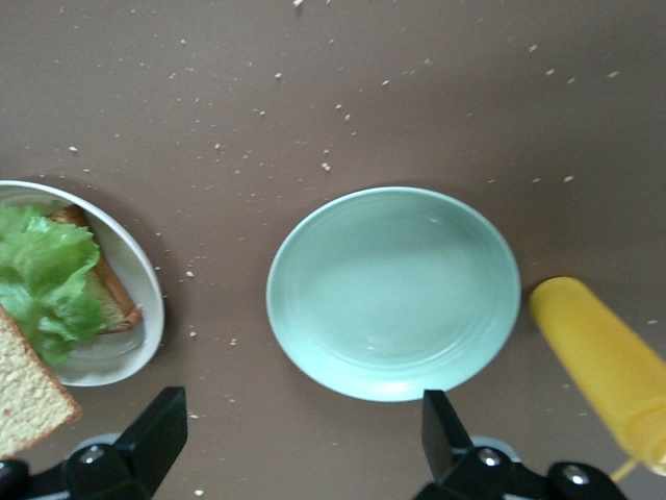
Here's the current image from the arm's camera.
(1) Distance from the end of the fingers to the yellow squeeze bottle, please. Give it in cm. Just the number.
Solution: 19.5
(2) Distance from the end of the fingers to the bread @ (37,405), please. Give it in cm. Just the number.
Solution: 22.3
(3) Distance from the end of the fingers to the lettuce, please. Give it in cm. Just the number.
Solution: 26.3
(4) Distance from the end of the fingers to the mint-green plate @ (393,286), please. Give it in cm. Just the number.
Solution: 18.7
